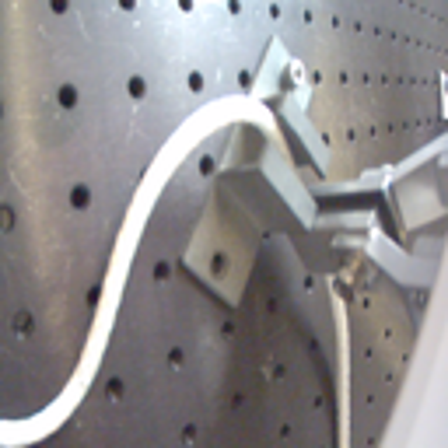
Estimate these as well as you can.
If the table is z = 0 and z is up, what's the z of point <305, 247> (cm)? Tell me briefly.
Point <305, 247> is 2.4cm above the table.
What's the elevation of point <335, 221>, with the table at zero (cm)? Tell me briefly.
Relative to the table, the height of point <335, 221> is 4.1cm.
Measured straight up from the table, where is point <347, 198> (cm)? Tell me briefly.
Relative to the table, the height of point <347, 198> is 4.1cm.
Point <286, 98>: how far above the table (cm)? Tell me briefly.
Point <286, 98> is 2.7cm above the table.
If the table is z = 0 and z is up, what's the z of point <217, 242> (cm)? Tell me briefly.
Relative to the table, the height of point <217, 242> is 0.0cm.
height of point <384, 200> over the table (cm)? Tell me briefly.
Point <384, 200> is 5.5cm above the table.
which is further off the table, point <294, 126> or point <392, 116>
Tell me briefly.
The one that's higher is point <294, 126>.
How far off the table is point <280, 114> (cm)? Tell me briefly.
Measured up from the table, point <280, 114> is at 2.6cm.
